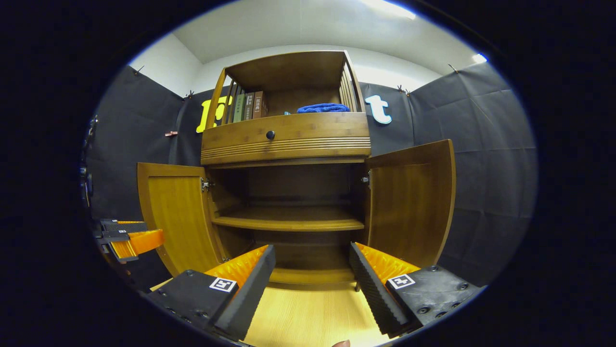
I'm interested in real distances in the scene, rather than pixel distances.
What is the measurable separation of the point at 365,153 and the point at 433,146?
241mm

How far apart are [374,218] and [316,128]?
32.6 centimetres

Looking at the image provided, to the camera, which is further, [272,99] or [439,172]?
[272,99]

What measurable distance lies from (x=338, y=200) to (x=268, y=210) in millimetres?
365

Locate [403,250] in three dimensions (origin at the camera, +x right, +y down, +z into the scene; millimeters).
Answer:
(185, 163, 230)

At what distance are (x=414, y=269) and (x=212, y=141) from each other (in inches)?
21.06

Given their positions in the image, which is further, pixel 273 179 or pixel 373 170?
pixel 273 179

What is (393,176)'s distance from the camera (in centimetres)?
28.6

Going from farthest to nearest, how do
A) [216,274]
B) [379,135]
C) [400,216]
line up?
[379,135]
[400,216]
[216,274]

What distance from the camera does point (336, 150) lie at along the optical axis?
403 mm

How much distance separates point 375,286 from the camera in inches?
2.56

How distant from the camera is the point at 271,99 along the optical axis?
2.569 ft

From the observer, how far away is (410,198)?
0.229 m

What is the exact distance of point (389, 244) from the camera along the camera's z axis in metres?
0.292

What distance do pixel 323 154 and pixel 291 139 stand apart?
100mm

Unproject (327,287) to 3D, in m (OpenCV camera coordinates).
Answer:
(0.084, 0.568, 0.526)

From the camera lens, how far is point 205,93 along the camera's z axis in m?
0.808

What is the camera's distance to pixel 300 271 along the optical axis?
553 millimetres

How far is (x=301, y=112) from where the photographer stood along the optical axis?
494 mm

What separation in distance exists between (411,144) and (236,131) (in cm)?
115.7

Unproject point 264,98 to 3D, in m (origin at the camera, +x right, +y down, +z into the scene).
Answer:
(-0.235, -0.475, 0.692)

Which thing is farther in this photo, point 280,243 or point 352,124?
point 280,243

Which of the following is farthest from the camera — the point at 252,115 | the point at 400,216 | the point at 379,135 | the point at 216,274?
the point at 379,135
